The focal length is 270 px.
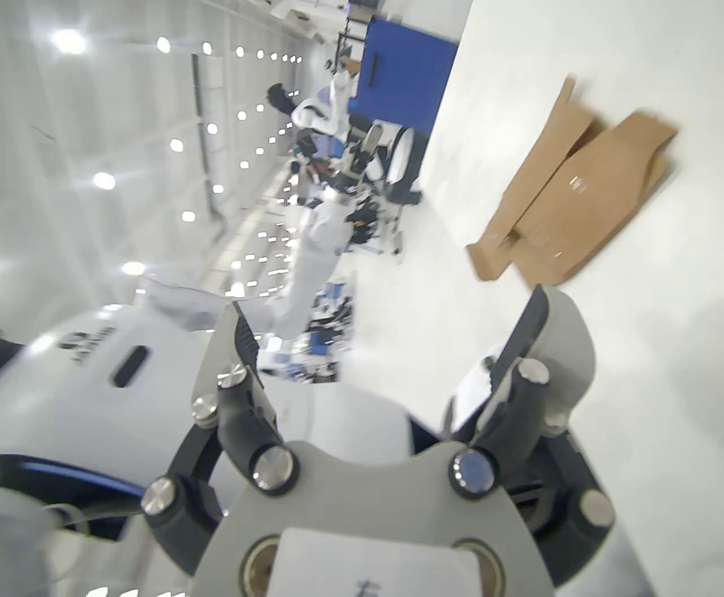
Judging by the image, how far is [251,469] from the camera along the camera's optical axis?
0.196 feet

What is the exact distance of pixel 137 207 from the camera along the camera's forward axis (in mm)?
4294

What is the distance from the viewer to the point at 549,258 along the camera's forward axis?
0.274 meters

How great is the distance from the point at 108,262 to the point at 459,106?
5.444m

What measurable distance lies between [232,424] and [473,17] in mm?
781

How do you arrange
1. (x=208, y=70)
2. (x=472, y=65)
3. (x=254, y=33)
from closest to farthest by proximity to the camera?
(x=472, y=65), (x=208, y=70), (x=254, y=33)

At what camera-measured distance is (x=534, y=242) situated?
0.975ft

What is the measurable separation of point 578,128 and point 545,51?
15.2 cm

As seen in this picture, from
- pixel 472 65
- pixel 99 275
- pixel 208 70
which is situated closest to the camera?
pixel 472 65

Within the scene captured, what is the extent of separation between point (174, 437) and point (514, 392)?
0.402m

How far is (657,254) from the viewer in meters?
0.182

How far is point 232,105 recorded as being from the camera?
17.879 ft

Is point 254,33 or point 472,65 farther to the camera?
point 254,33

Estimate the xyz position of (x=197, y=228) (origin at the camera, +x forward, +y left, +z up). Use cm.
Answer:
(555.5, 349.5, 106.6)

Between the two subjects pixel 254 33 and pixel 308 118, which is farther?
pixel 254 33

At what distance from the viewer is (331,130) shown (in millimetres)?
2128

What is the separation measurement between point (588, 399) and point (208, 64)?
6.761 meters

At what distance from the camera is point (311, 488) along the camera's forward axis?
54 millimetres

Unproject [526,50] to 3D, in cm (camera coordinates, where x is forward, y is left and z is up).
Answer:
(35.8, -22.2, 31.5)

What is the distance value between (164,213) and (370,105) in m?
5.081

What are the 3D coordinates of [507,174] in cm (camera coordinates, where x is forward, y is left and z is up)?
(36.5, -19.3, 14.2)

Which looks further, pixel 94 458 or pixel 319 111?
pixel 319 111

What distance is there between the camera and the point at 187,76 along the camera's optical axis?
14.700ft
